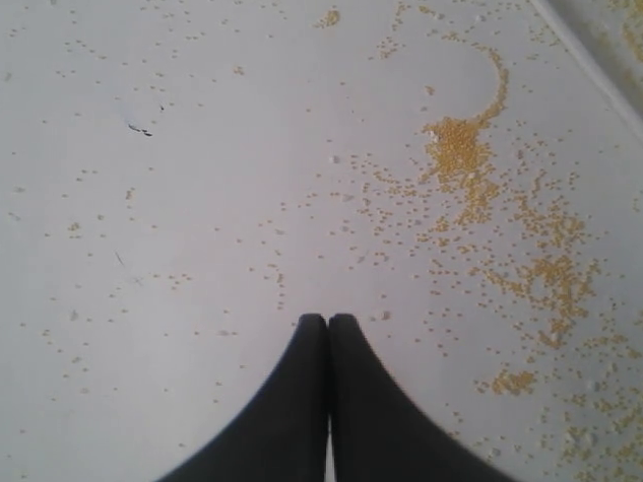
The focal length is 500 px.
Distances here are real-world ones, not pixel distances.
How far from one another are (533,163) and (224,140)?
161mm

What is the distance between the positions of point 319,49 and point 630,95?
0.163 meters

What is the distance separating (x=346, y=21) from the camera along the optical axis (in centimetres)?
27.0

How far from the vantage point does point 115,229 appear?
260 mm

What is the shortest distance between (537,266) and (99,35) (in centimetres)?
26.3

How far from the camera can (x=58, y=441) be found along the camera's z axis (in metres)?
0.250

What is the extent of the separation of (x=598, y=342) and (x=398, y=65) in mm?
171

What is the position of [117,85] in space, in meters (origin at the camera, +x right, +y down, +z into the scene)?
(-0.111, -0.084, 0.269)

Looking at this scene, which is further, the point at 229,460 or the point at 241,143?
the point at 241,143

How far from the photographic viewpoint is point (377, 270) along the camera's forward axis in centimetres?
25.3

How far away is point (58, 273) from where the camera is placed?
0.847 feet

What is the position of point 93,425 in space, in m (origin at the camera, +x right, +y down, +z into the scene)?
(-0.111, 0.090, 0.250)

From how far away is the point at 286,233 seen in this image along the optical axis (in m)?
0.257

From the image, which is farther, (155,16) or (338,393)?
(155,16)

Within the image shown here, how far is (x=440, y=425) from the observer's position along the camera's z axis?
244 mm

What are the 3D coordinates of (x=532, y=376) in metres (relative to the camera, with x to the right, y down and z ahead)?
(0.101, 0.065, 0.245)

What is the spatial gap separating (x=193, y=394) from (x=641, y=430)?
0.698 feet

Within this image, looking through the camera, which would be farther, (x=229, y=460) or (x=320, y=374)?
(x=320, y=374)

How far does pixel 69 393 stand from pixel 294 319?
0.379 feet

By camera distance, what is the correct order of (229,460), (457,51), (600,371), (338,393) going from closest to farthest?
(229,460), (338,393), (600,371), (457,51)

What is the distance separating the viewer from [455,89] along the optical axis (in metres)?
0.262

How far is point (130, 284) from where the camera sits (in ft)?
0.841

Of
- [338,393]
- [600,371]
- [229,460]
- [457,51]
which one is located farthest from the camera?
[457,51]
